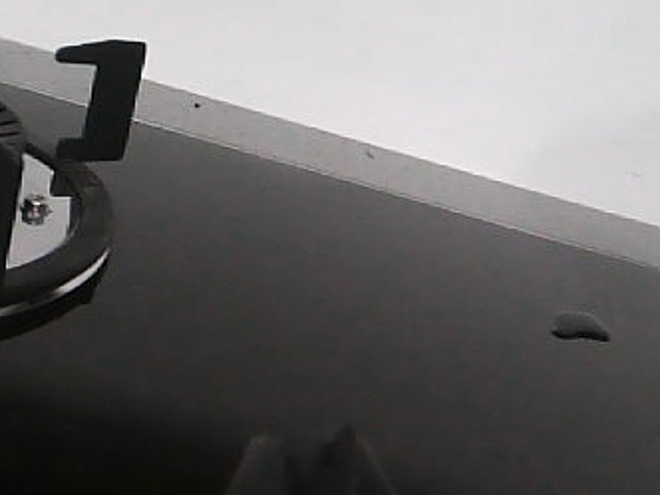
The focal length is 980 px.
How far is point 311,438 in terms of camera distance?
28.0 cm

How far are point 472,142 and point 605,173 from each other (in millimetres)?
80

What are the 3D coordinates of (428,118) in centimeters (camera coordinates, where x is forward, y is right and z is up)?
(57.0, 5.7, 7.5)

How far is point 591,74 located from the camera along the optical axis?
1.827 ft

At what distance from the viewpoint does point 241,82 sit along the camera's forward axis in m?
0.566

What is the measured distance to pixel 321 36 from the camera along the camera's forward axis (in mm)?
554

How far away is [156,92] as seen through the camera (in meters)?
0.549

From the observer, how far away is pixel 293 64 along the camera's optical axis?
56.1 cm

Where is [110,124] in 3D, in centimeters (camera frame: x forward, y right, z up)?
(38.1, -8.6, 4.8)

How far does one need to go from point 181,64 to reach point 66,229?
24.9cm

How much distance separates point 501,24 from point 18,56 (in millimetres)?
269

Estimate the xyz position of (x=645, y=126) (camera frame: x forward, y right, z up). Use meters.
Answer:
(0.567, 0.181, 0.070)

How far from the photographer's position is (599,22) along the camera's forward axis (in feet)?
1.792

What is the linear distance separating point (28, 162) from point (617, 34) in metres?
0.337

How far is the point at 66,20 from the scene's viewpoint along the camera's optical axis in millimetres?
556

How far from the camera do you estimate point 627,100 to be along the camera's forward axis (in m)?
0.562
